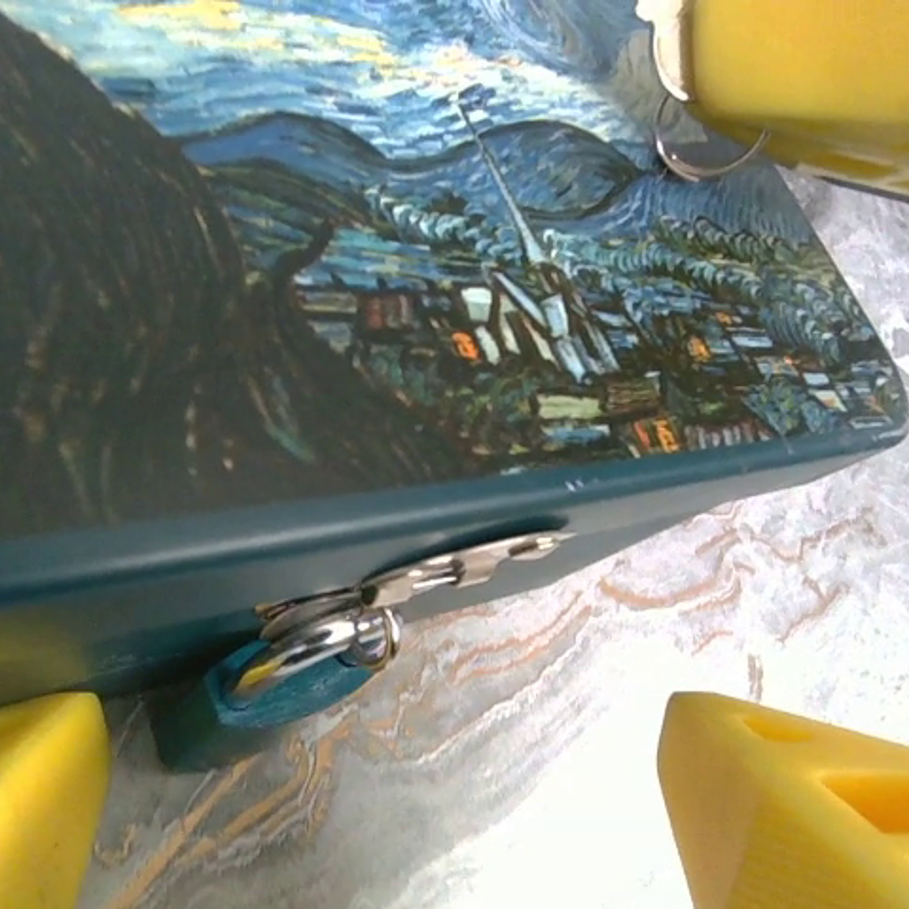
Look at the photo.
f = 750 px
<question>From the tips of the fingers, how far is it to the tiny blue-teal padlock at (241, 728)?</question>
<answer>1.9 cm.</answer>
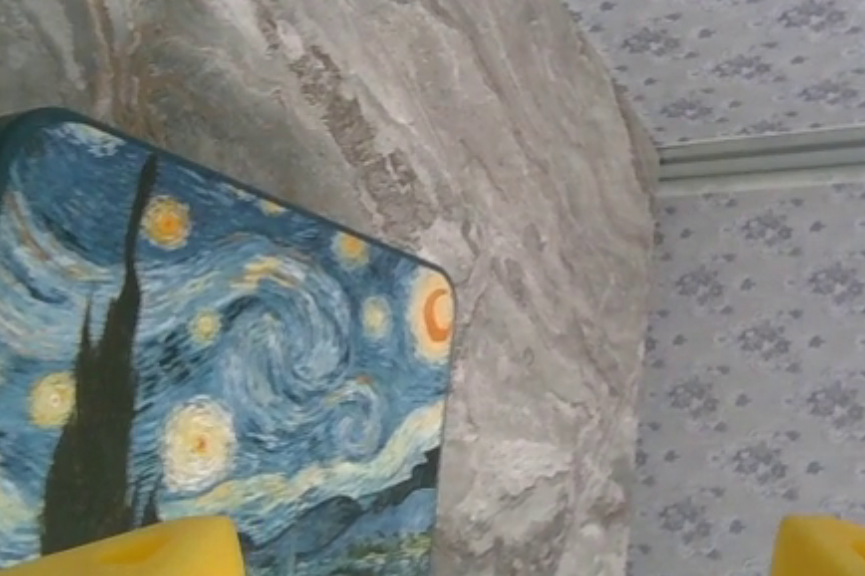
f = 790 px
<question>From the tips of the fingers, how far is it to the blue-and-yellow starry-night printed box at (106, 343)?</question>
<answer>11.8 cm.</answer>
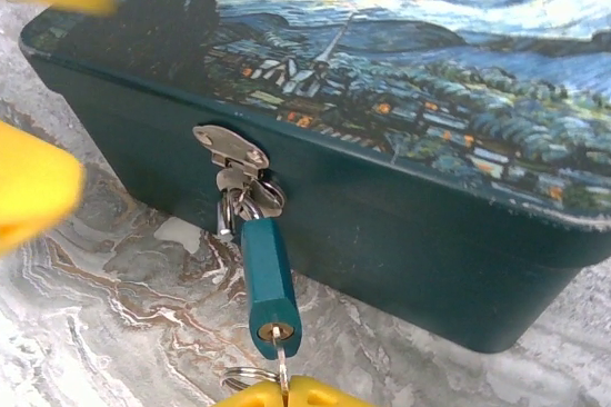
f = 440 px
<question>From the tips of the fingers, how far is it to the box at (446, 135)?</question>
<answer>6.5 cm.</answer>
